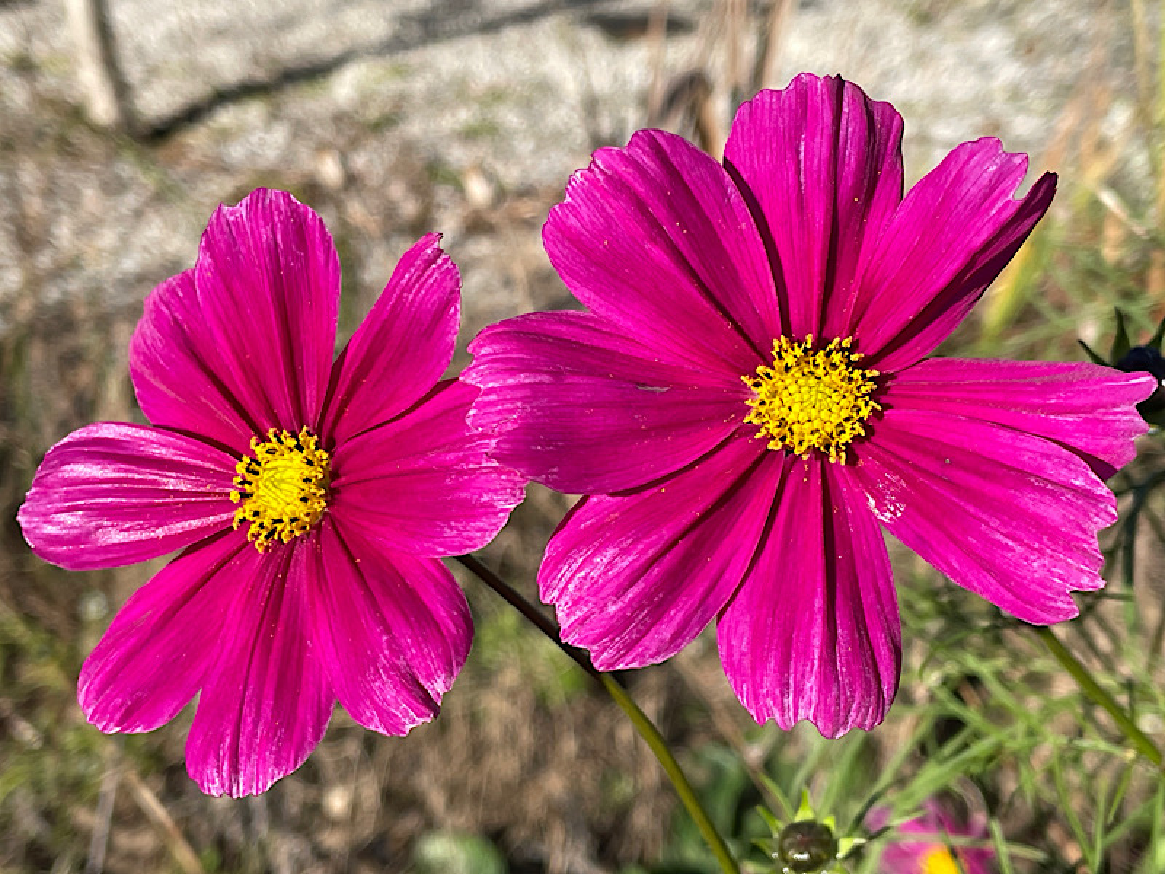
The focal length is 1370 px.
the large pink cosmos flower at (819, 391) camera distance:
15.5 centimetres
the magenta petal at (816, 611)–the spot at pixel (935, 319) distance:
3.6 centimetres
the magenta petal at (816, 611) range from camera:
14.7 centimetres
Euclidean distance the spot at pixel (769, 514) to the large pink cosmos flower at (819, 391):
1.5 centimetres
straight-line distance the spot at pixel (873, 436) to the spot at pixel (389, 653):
6.1 centimetres
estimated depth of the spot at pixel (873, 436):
15.9 centimetres
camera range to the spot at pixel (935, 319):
15.4 centimetres
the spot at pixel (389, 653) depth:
14.8 centimetres
